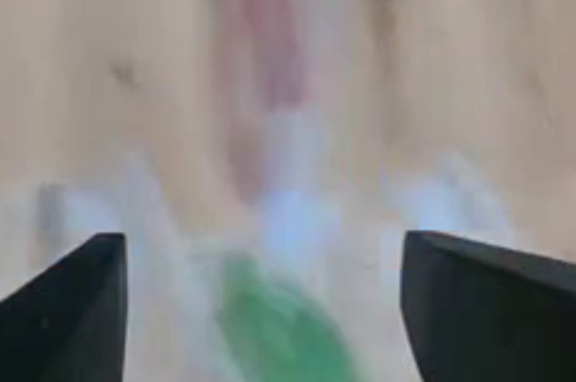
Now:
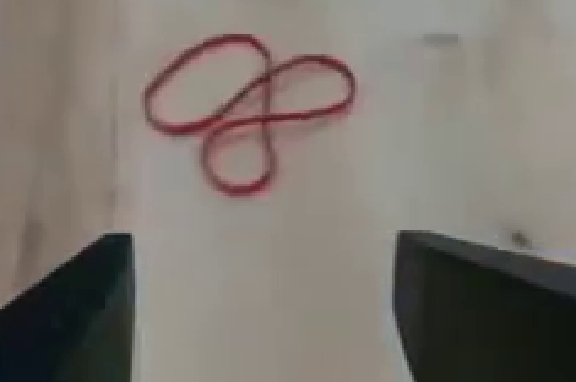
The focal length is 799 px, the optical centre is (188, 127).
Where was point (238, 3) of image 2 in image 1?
out of view
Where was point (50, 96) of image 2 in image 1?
out of view
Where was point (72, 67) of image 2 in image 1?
out of view
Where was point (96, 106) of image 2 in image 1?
out of view
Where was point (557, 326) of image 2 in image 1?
on the gripper
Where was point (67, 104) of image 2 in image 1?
out of view
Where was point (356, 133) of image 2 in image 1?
out of view
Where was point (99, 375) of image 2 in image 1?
on the gripper
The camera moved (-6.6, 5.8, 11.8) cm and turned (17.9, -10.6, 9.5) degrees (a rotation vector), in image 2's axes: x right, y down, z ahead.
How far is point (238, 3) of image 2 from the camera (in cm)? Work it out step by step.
Match in image 1: out of view, so can't triangulate
Estimated depth: about 36.3 cm
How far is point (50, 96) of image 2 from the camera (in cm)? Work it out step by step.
Match in image 1: out of view, so can't triangulate
Estimated depth: about 34.1 cm
